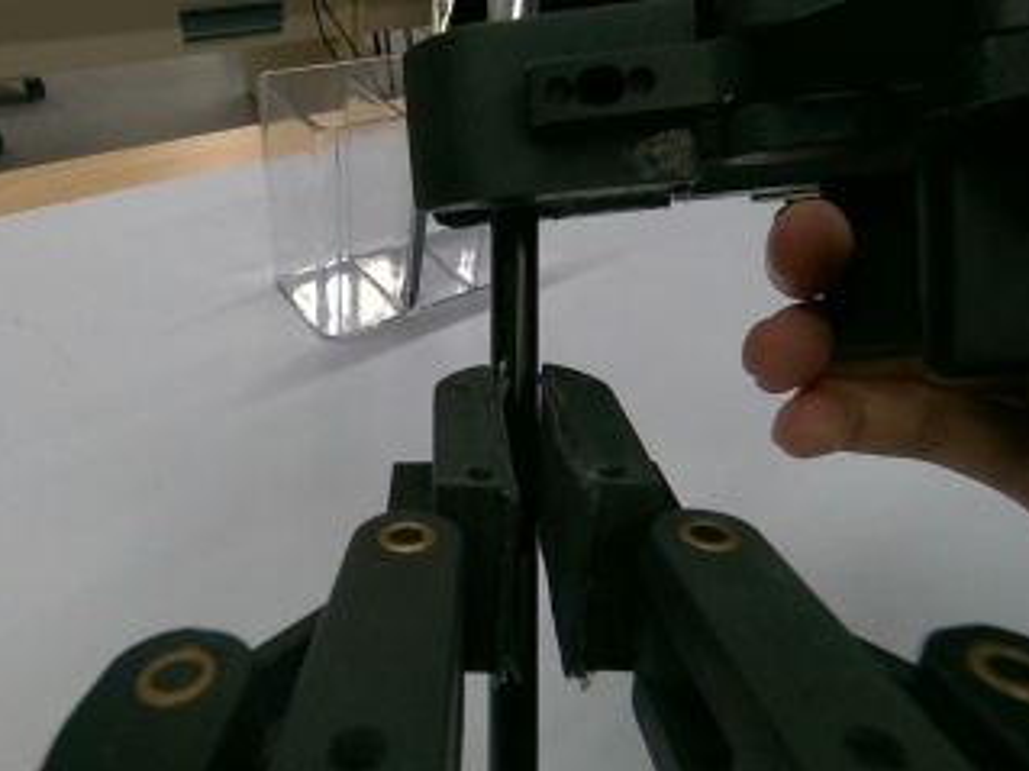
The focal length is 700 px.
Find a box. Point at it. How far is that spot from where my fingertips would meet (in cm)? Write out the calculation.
Where the fingertips would meet: at (510, 426), depth ~ 11.2 cm
Box: at (327, 179), depth ~ 26.7 cm
Forward = object depth - fingertip depth = 26.7 - 11.2 = 15.5 cm
Right of the fingertips ~ -5.5 cm
Down from the fingertips ~ -8.5 cm
Straight-line distance = sqrt(forward**2 + right**2 + down**2) = sqrt(15.5**2 + (-5.5)**2 + (-8.5)**2) = 18.5 cm
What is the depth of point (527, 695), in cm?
8.7
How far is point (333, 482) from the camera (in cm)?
26.2
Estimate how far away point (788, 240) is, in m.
0.15
